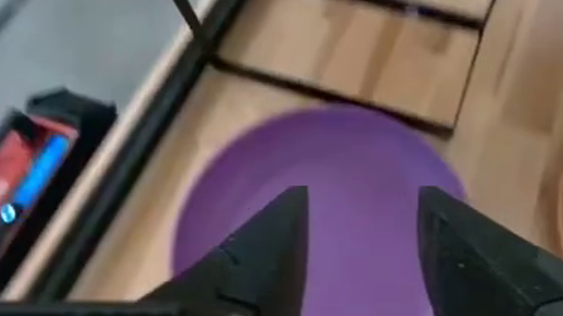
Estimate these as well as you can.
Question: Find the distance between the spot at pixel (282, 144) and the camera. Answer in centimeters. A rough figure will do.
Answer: 36

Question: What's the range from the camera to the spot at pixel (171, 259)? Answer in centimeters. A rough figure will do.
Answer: 33

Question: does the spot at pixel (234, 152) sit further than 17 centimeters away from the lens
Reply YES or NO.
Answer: YES

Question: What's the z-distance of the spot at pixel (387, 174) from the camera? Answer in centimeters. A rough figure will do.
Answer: 34

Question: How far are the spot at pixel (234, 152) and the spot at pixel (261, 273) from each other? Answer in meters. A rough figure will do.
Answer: 0.28

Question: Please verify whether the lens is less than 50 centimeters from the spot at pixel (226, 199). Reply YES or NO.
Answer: YES

